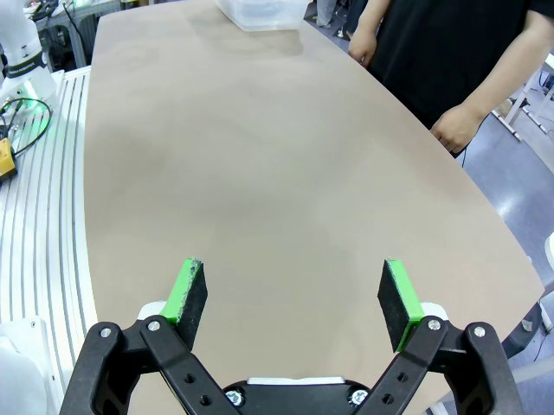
Looking through the camera, pixel (48, 111) is about 66.5 centimetres away.
The depth of pixel (37, 241) is 46.1 centimetres.
From where the picture was taken, the bin at (262, 13) is about 65.4 centimetres away.
